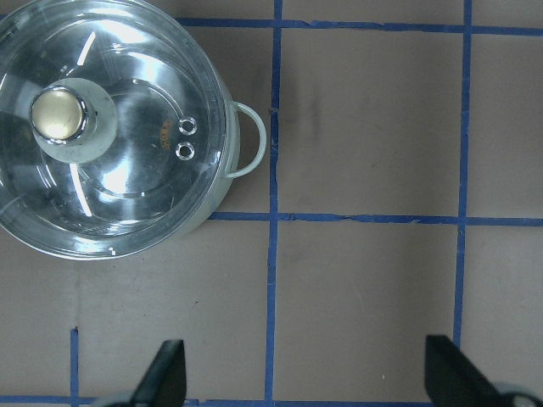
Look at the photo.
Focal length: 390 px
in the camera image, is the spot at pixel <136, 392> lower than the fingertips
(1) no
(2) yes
(2)
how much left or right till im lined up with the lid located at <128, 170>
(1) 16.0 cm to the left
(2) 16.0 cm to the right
(1)
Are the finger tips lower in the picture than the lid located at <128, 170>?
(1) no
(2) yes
(2)
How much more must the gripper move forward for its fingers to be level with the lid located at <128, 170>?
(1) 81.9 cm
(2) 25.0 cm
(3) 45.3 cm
(2)
